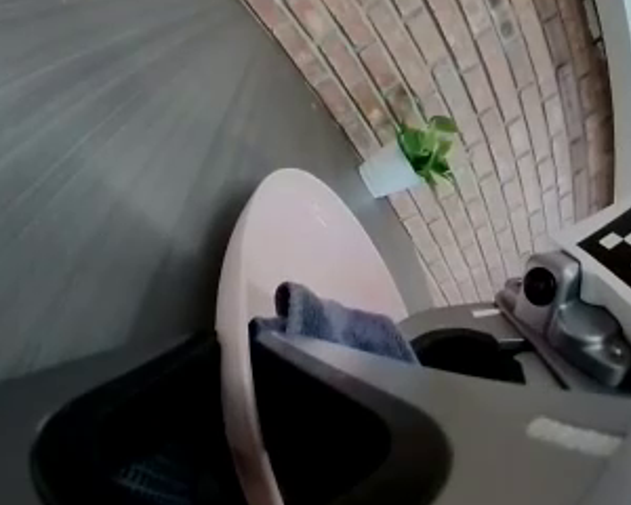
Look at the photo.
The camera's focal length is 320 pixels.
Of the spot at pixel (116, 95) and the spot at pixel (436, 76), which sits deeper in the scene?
The spot at pixel (436, 76) is deeper.
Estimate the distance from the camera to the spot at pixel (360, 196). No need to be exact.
Maybe 56 cm.
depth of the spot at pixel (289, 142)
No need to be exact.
The camera is 33 cm from the spot at pixel (289, 142).
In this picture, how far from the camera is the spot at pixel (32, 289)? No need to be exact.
7 cm.
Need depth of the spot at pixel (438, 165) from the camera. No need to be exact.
I'd estimate 62 cm.
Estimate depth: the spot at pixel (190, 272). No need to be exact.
Maybe 13 cm.
